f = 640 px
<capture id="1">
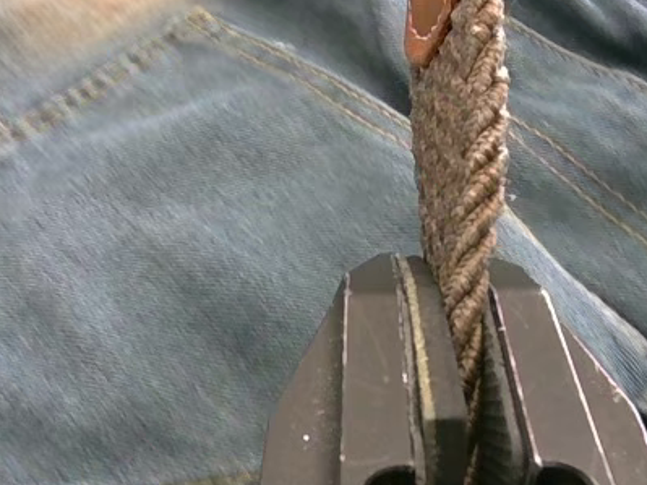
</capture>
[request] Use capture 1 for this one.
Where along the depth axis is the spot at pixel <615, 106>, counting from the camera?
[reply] 18.7 centimetres
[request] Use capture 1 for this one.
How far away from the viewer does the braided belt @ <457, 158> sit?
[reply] 7.5 centimetres
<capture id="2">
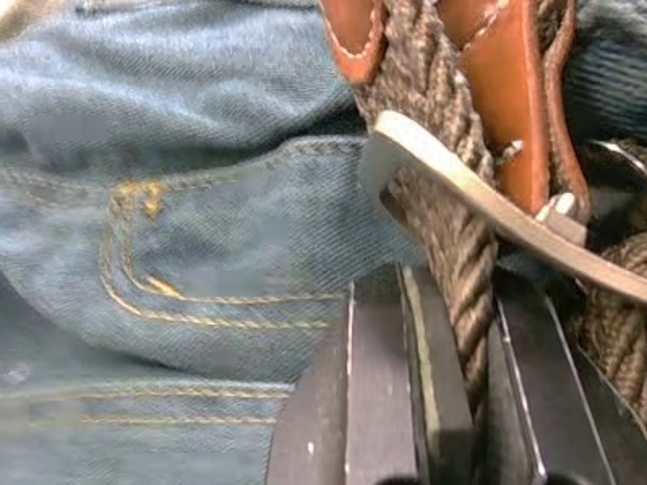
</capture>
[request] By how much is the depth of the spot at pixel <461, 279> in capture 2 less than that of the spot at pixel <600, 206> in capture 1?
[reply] 9.7 centimetres
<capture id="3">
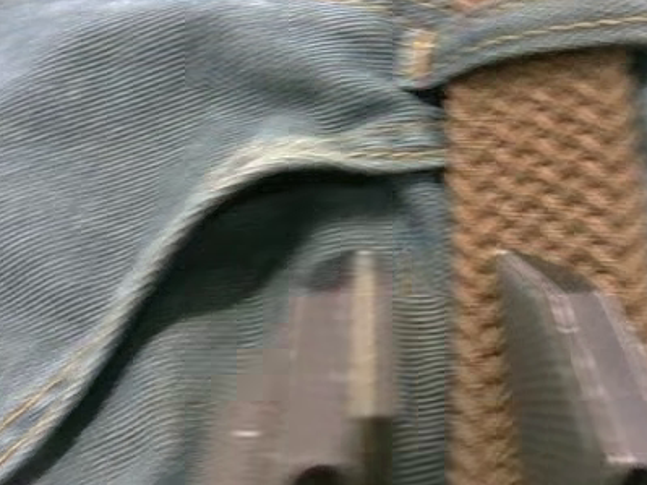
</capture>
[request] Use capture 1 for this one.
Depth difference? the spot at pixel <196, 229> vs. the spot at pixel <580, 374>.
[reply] 11.6 centimetres
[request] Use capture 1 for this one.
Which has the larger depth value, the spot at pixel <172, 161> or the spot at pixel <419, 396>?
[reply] the spot at pixel <172, 161>
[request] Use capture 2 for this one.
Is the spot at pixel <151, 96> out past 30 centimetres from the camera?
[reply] no
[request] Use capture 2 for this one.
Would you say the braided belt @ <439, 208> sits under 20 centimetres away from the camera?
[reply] yes
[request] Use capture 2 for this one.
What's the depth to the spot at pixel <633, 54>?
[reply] 8.2 centimetres
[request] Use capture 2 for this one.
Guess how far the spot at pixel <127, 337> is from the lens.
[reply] 15.5 centimetres
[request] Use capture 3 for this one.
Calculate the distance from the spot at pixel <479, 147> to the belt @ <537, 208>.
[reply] 1.6 centimetres
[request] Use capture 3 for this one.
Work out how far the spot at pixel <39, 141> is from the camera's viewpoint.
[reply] 12.3 centimetres
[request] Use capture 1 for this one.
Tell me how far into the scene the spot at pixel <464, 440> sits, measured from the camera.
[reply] 6.1 centimetres
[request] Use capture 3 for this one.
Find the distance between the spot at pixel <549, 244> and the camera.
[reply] 10.5 centimetres
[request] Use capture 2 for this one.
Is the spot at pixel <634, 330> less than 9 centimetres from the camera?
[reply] yes
